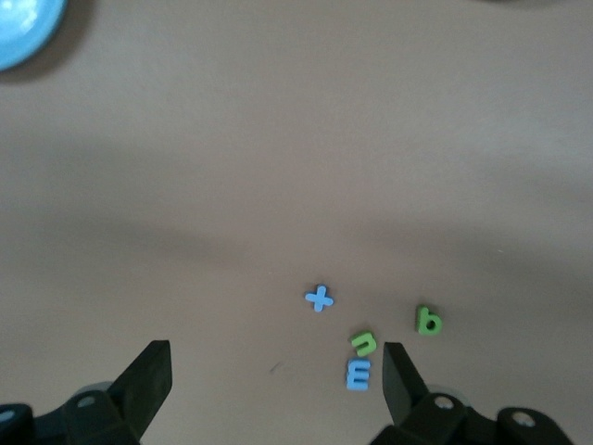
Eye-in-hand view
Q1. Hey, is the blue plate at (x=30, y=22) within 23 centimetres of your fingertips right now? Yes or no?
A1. no

